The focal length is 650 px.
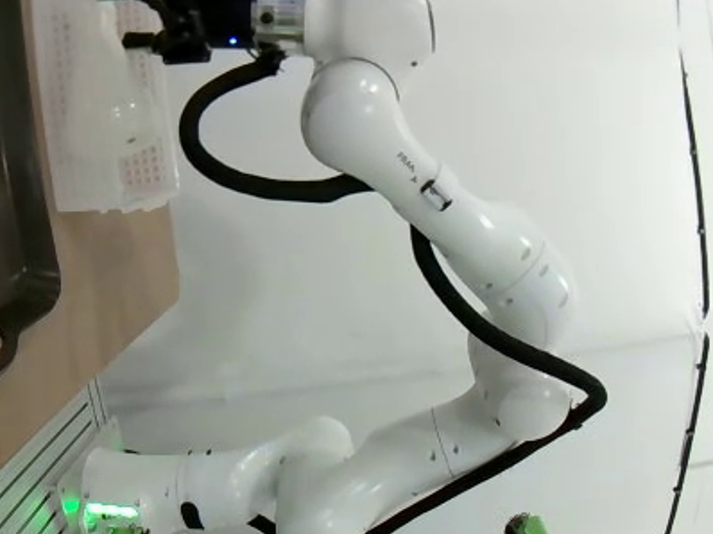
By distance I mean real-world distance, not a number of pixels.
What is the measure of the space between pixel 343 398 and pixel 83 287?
1.225m

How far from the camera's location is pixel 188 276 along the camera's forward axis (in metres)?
1.699

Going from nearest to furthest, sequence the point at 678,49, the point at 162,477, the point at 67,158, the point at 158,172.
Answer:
the point at 67,158 → the point at 158,172 → the point at 162,477 → the point at 678,49

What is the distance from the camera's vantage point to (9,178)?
50.3 cm

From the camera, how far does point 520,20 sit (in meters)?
1.625

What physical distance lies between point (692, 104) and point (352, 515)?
1.552 meters

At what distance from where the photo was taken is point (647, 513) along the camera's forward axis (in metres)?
1.895

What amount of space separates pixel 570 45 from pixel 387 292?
2.783 ft

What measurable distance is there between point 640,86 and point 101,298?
5.102 ft

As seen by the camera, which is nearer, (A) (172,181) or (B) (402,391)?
(A) (172,181)

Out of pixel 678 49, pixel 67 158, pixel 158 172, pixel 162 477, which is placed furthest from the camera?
pixel 678 49

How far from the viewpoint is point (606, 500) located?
6.171ft

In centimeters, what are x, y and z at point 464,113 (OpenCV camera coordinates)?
(28.6, -40.4, 166.4)

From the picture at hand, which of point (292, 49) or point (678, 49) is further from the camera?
point (678, 49)

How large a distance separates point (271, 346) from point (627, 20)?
4.457 feet

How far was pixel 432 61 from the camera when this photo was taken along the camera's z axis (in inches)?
64.49

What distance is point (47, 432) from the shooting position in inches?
30.67

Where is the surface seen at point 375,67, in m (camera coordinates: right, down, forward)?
(0.020, -0.193, 0.608)

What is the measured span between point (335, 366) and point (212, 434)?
0.406 metres

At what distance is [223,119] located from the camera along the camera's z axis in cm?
160.3

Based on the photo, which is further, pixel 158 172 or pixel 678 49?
pixel 678 49

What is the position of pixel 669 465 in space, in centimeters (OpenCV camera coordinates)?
(102.3, 61.1, 186.6)

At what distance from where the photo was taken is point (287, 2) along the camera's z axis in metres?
0.598
